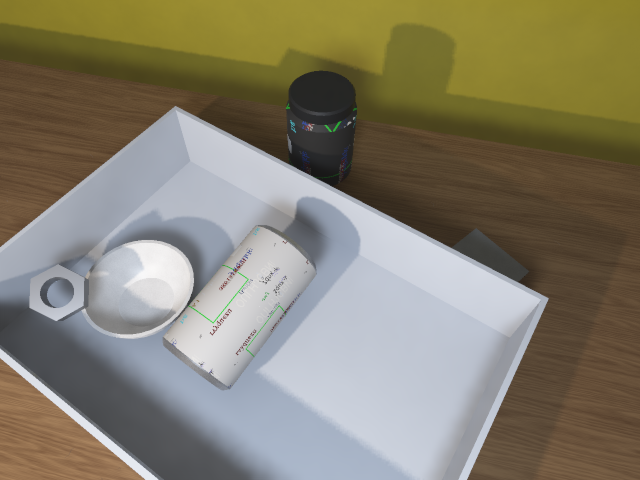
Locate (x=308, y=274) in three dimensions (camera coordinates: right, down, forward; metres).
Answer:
(-0.009, 0.028, 0.400)

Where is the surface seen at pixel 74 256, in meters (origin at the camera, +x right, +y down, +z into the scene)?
(-0.230, 0.015, 0.466)

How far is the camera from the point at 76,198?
43.4cm

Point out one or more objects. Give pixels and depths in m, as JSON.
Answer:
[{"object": "nut", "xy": [42, 287], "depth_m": 0.390}, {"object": "jar", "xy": [321, 125], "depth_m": 0.460}]

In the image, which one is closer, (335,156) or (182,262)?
(182,262)

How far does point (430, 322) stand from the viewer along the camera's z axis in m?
0.44

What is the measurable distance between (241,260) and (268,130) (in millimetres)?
242

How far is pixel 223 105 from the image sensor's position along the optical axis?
0.60 meters

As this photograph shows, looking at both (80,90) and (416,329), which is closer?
(416,329)

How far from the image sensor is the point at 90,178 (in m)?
0.44

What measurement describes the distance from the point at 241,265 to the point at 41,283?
6.20 inches

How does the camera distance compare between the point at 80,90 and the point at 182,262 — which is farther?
the point at 80,90

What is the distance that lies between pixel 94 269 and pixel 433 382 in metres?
0.30

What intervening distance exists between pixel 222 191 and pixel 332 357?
8.42 inches

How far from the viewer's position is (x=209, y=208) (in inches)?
20.14

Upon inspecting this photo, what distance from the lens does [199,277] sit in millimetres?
466

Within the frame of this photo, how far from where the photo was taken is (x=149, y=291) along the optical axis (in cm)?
45.2

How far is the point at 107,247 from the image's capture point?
483mm
